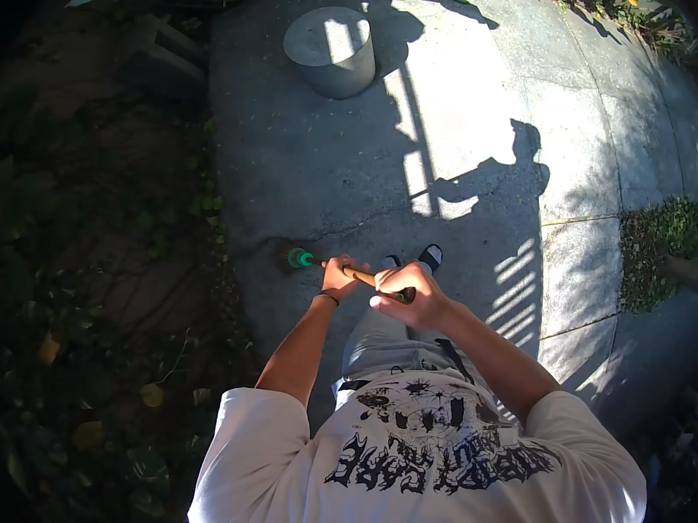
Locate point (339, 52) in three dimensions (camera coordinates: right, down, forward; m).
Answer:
(-0.050, -0.887, 0.882)

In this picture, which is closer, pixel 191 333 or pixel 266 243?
pixel 191 333

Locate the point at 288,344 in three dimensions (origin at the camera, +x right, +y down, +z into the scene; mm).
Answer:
(-110, 149, 463)

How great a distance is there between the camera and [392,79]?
1226 mm

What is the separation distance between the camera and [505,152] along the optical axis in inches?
47.75

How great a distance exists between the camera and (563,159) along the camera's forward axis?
129.8 centimetres

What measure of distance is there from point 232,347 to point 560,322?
2356 millimetres

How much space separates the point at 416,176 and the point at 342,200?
408 mm

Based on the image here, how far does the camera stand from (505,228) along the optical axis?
1.277 meters

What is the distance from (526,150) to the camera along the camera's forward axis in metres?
1.197

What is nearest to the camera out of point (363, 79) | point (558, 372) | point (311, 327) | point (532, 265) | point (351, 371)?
point (311, 327)

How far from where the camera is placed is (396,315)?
34.3 centimetres

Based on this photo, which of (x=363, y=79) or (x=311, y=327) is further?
(x=363, y=79)

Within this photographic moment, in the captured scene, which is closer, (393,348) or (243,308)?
(393,348)

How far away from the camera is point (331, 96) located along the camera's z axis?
1262 mm

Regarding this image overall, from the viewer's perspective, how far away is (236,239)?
153.4cm

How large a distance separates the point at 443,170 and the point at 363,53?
720mm

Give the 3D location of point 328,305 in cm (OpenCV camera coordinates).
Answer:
(-4.4, 9.2, 56.1)

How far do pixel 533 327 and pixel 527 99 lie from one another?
1.491 m

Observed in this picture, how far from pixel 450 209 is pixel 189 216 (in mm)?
1554

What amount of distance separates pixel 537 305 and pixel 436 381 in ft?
4.497

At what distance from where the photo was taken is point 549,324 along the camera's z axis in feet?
4.812

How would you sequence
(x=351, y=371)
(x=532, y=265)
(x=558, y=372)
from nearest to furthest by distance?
(x=351, y=371)
(x=532, y=265)
(x=558, y=372)
